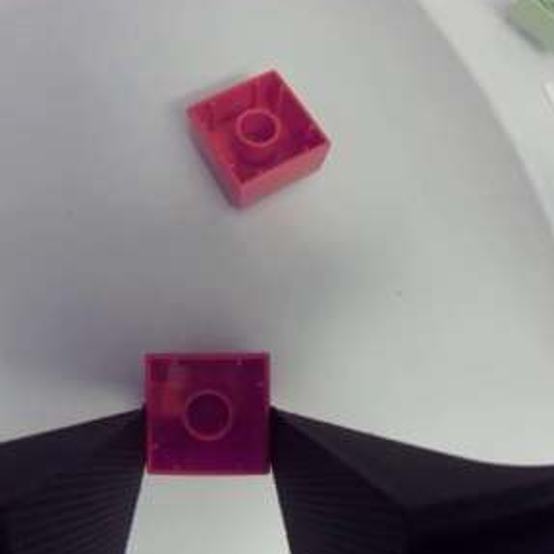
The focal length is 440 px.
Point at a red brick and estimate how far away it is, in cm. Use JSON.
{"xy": [207, 414], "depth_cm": 10.5}
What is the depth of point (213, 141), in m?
0.122
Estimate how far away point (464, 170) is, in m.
0.141
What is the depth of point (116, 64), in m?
0.150
